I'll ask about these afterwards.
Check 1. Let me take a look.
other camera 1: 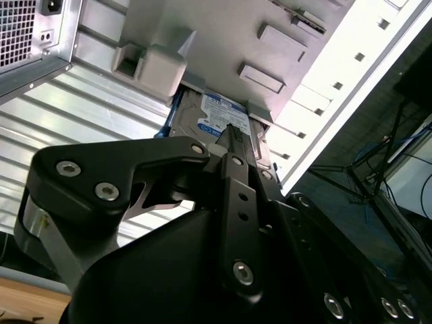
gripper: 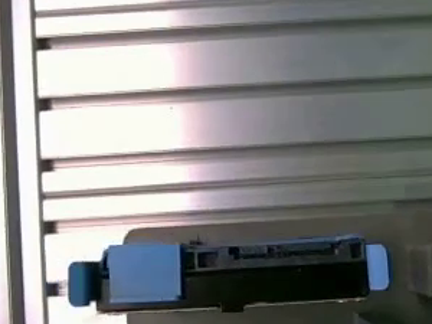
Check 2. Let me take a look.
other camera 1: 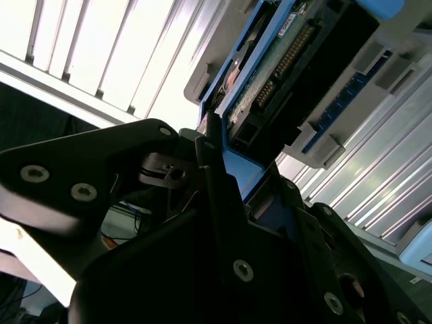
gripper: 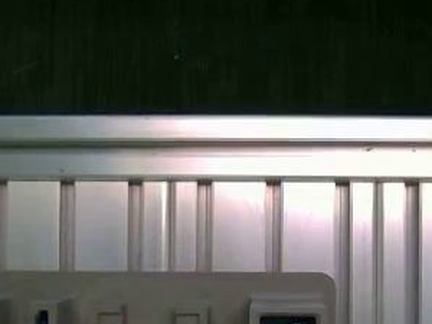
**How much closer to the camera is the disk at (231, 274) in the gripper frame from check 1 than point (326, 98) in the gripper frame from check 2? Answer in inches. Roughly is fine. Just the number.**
37

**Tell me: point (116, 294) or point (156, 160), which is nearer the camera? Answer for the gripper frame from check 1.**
point (116, 294)

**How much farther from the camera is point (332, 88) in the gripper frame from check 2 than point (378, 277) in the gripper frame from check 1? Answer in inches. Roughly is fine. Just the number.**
37

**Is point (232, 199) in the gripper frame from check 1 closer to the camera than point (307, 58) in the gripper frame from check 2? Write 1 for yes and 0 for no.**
1

